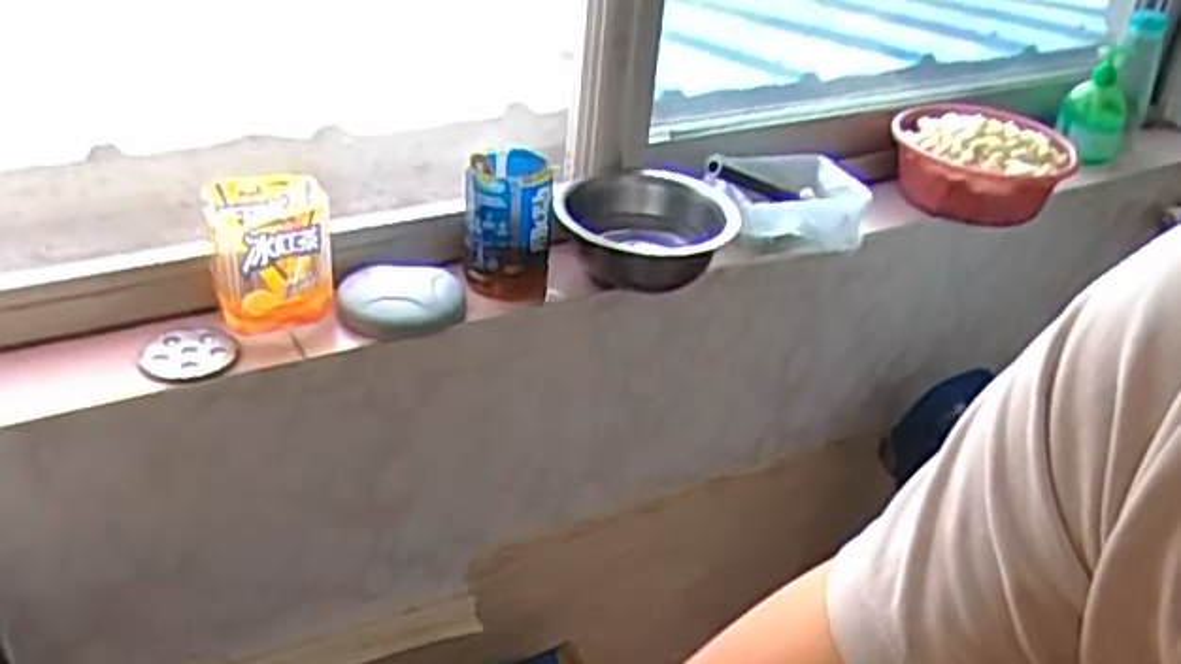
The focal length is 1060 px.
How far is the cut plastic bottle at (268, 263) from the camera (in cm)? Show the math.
Edges: (265, 175), (265, 333)
Real size ≈ 14.6 cm
Size in the image = 333 - 175 = 158 px
Distance = focal length × real size / size in the image = 1060 × 14.6 / 158 = 97.9 cm
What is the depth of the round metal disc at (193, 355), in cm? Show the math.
Edges: (136, 361), (238, 351)
Real size ≈ 9.2 cm
Size in the image = √((238 - 136)² + (361 - 351)²) = 102 px
Distance = focal length × real size / size in the image = 1060 × 9.2 / 102 = 95.6 cm
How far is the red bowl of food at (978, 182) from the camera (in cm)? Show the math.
Edges: (892, 138), (1079, 164)
Real size ≈ 24.6 cm
Size in the image = √((1079 - 892)² + (164 - 138)²) = 189 px
Distance = focal length × real size / size in the image = 1060 × 24.6 / 189 = 138.0 cm
